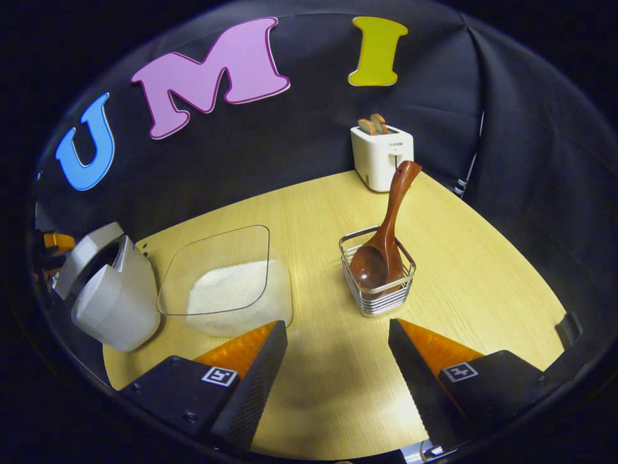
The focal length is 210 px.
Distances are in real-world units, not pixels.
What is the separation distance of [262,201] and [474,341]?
25.58 inches

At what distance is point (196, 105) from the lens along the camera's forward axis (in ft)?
1.106

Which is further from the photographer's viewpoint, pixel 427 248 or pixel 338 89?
pixel 338 89

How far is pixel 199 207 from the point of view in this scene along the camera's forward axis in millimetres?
624

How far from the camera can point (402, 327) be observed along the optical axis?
4.60 inches

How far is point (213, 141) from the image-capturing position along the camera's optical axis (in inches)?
17.62

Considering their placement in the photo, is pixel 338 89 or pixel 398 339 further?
pixel 338 89

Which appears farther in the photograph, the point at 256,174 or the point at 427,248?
the point at 256,174

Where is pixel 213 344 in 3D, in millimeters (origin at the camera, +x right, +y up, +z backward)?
(-174, -219, -287)

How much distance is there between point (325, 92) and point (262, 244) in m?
0.455

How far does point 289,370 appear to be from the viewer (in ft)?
0.762

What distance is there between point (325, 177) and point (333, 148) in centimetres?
11.8

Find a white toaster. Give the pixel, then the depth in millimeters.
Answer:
(381, 156), 440 millimeters

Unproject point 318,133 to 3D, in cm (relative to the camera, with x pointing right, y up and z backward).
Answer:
(2.2, 32.3, -53.6)

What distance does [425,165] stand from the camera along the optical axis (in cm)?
63.2

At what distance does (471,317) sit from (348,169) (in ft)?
1.993

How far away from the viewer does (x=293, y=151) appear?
56.6 centimetres

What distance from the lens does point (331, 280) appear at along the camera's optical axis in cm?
34.9
